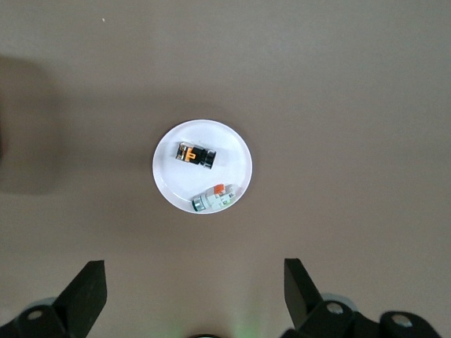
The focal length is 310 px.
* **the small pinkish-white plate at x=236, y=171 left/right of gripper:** right
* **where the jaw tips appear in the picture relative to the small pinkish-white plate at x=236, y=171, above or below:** below
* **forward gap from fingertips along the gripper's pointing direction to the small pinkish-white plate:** 410 mm
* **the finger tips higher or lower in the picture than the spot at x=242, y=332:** higher
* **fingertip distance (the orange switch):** 376 mm
